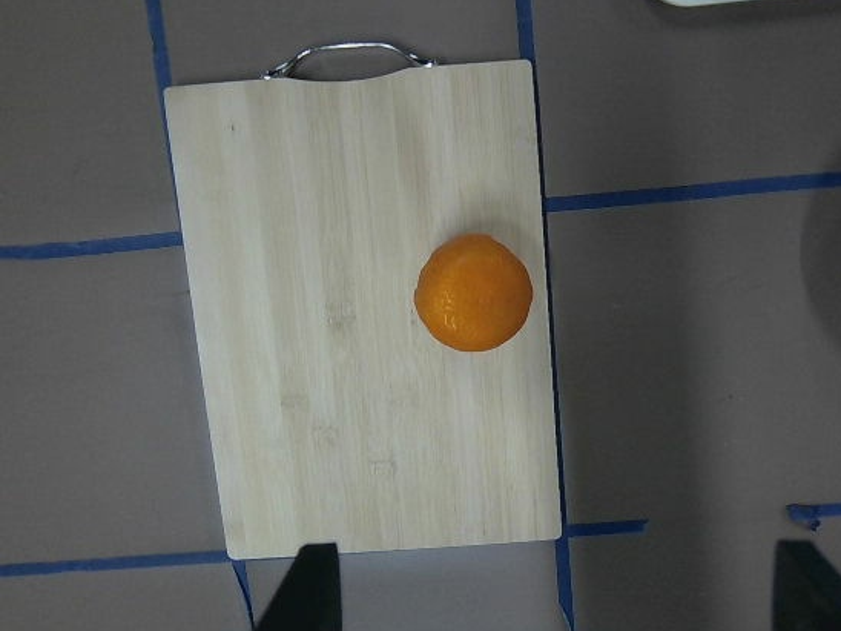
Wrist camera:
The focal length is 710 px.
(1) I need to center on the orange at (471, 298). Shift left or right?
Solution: Left.
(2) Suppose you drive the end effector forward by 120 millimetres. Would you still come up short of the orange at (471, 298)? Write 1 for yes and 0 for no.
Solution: 1
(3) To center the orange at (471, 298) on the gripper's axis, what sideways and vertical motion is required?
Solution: Left 28 millimetres; up 32 millimetres.
